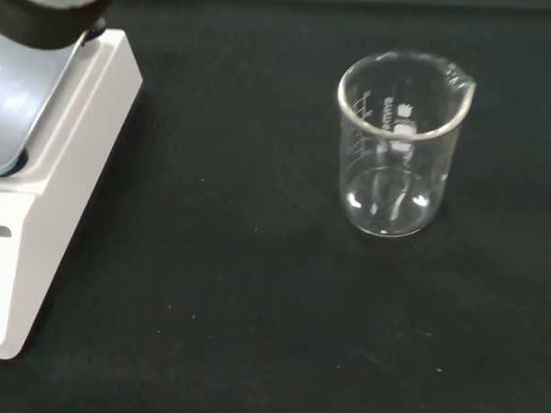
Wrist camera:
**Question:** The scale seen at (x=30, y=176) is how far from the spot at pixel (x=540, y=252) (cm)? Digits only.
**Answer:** 30.3

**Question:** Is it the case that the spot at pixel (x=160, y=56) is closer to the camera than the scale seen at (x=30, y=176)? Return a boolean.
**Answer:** False

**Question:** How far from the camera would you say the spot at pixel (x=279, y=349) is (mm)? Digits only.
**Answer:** 316

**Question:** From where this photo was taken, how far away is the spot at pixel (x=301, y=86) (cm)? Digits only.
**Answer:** 44.2

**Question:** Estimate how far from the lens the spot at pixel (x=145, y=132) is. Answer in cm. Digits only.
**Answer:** 42.2

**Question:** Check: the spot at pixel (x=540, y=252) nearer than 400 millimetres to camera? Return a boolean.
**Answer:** True

